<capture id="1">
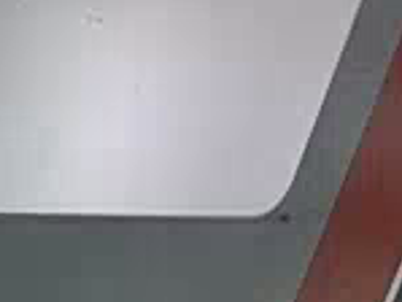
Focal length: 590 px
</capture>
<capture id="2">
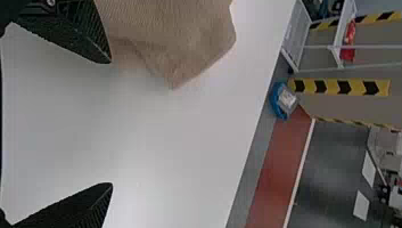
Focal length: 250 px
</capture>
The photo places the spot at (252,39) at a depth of 46.6cm.
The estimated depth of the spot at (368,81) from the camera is 188.9cm.
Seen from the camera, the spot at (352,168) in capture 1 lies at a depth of 233.0cm.
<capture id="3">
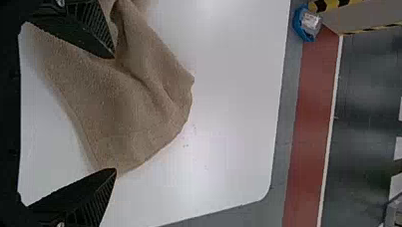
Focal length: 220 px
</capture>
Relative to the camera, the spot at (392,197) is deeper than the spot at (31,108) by 501.8cm.
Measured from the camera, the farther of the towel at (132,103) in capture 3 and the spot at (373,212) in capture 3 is the spot at (373,212) in capture 3.
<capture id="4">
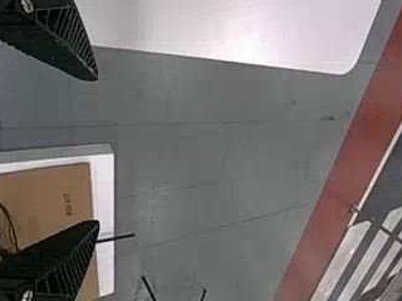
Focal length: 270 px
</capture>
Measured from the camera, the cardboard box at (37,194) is 108.1cm away.
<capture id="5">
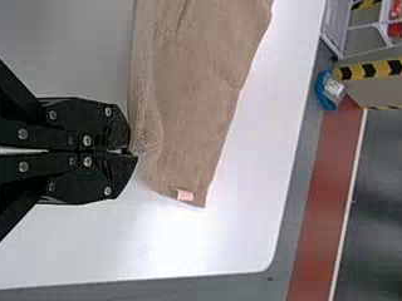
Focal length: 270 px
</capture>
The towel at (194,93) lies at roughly 41.3cm from the camera.
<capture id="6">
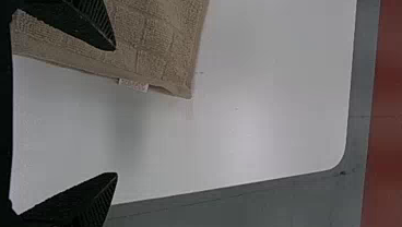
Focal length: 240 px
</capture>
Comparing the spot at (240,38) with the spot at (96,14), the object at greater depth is the spot at (240,38).
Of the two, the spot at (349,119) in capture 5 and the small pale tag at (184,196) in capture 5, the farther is the spot at (349,119) in capture 5.
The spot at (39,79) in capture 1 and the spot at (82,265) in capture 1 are 129.7cm apart.
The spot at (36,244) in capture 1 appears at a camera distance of 145.7cm.
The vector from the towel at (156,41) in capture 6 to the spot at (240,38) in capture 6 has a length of 10.6cm.
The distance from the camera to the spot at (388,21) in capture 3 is 213.5cm.
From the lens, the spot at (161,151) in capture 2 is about 33.8cm away.
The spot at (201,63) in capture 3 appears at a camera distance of 38.7cm.
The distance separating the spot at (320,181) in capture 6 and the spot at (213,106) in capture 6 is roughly 162.4cm.
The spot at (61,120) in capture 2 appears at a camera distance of 24.7cm.
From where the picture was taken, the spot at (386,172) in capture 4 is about 295.0cm away.
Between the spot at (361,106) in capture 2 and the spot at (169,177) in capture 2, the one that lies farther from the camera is the spot at (361,106) in capture 2.
